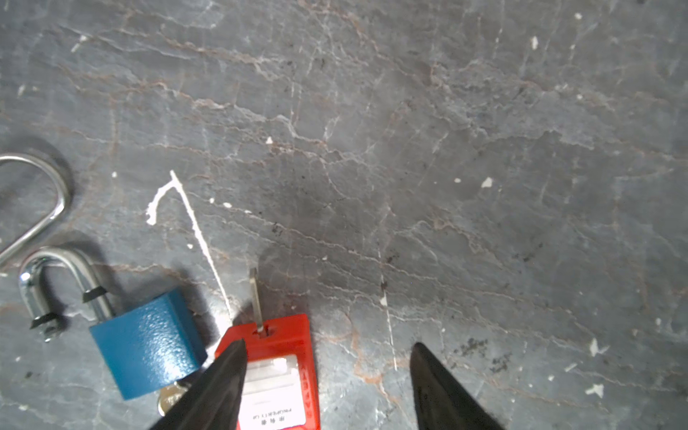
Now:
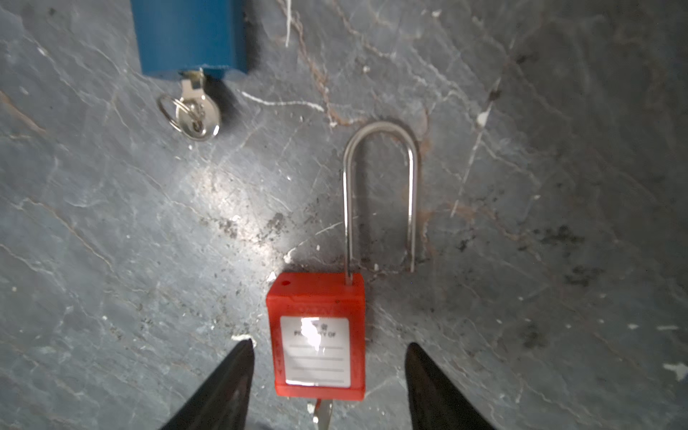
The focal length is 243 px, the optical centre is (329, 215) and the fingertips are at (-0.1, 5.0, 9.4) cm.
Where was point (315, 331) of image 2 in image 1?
out of view
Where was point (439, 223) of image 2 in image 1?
[390, 378]
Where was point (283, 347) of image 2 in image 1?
out of view
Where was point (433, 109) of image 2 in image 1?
[349, 310]
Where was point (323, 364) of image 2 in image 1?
out of view
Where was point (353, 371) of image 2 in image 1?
out of view
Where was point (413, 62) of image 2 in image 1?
[323, 289]
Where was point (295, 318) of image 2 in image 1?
out of view
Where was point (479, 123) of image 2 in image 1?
[383, 305]
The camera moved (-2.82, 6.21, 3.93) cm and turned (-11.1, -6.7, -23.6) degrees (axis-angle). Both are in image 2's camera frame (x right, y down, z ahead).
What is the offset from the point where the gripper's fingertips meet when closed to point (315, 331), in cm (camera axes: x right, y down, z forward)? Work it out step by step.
Same point in image 1: out of view, so can't triangulate
Depth by eye ≈ 9.5 cm
Right of the camera ≈ -0.5 cm
Down from the camera ≈ 4.3 cm
Offset = (right, down, depth) - fingertips = (-0.5, 4.3, 9.5) - (-0.1, 5.0, 9.4) = (-0.4, -0.7, 0.1) cm
Is that point where the fingertips would close? yes
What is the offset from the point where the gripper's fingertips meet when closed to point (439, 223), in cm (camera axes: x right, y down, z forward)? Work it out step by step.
Same point in image 1: (390, 378)
Lens distortion: small
Corrected for the turn = (390, 378) rotated by (11.1, 6.7, 23.6) degrees = (356, 335)
Parallax in y = 335 - 223 = 112 px
Pixels from centre = 335 - 215 = 120 px
Depth = (focal length × move down - pixels from centre × move ahead) / parallax = (243 × 6.21 - 120 × 3.93) / 112 = (1509.03 - 471.6) / 112 = 1037.43 / 112 = 9.3 cm
Right of the camera = (x - centre x) × depth / focal length = (439 - 329) × 9.3 / 243 = 4.2 cm
Down from the camera = (y - centre y) × depth / focal length = (223 - 215) × 9.3 / 243 = 0.3 cm
Offset = (right, down, depth) - fingertips = (4.2, 0.3, 9.3) - (-0.1, 5.0, 9.4) = (4.3, -4.7, -0.1) cm
Is that point where the fingertips would close? no
